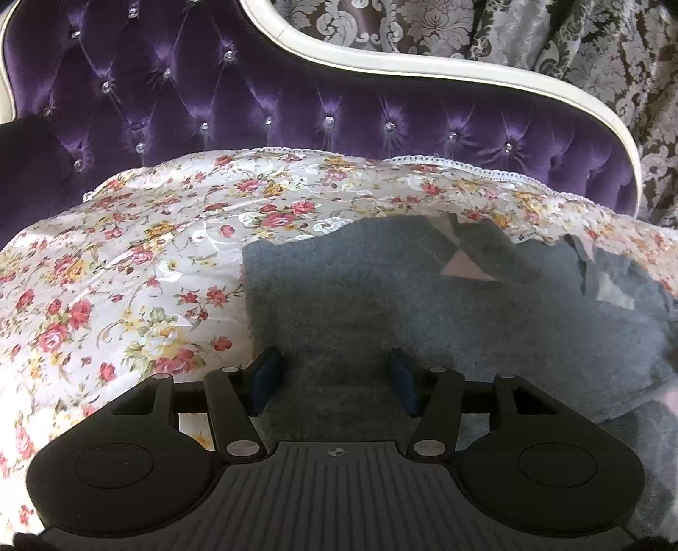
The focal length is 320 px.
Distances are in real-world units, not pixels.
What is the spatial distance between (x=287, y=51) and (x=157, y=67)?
0.192 metres

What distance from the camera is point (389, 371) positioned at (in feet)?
0.439

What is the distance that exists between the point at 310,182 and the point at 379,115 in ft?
0.606

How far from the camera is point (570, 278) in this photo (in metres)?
0.214

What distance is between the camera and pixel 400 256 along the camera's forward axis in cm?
21.1

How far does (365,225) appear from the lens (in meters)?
0.236

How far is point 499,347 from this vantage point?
6.20 inches

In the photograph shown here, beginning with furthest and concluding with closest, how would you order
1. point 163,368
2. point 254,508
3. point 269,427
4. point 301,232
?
point 301,232 > point 163,368 > point 269,427 > point 254,508

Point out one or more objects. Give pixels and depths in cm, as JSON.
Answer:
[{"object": "grey garment", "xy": [424, 314], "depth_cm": 17.3}, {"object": "tufted purple headboard", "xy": [297, 106], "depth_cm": 39.7}, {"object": "flowered bedspread", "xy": [127, 276], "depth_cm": 19.1}]

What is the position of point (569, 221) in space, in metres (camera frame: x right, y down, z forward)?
(0.300, -0.079, 0.316)

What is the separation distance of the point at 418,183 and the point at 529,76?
0.304m

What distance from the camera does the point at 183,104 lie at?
1.188 ft

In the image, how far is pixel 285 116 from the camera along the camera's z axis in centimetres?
40.2

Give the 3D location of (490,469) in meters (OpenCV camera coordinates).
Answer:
(0.031, 0.038, 0.050)

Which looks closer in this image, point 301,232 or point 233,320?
point 233,320

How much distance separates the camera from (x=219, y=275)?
19.9 centimetres

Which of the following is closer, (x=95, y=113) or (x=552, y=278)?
(x=552, y=278)

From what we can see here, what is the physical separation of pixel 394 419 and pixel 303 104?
42.0 centimetres
